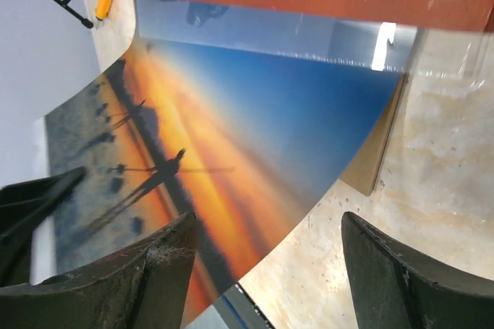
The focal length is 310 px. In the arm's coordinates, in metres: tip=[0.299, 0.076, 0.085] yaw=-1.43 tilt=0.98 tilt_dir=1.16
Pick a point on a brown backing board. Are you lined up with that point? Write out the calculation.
Brown backing board: pixel (359, 175)
Spot straight below the gripper: (335, 191)
Gap right in the image ≈ -0.003 m
Gap up in the image ≈ 0.003 m
Image right, in the arm's axes = (cos(yaw), sin(yaw)) = (cos(-1.43), sin(-1.43)) = (0.140, -0.990)
Image up, in the arm's axes = (-sin(yaw), cos(yaw)) = (0.990, 0.140)
Move = gap right × image right + gap up × image up = -0.003 × (0.140, -0.990) + 0.003 × (0.990, 0.140) = (0.003, 0.003) m
Goal = tip + move = (0.299, 0.076) + (0.003, 0.003) = (0.302, 0.079) m
Length of the move = √(0.003² + 0.003²) = 0.004 m
Lined up (within 0.02 m)? 0.004 < 0.02, so yes
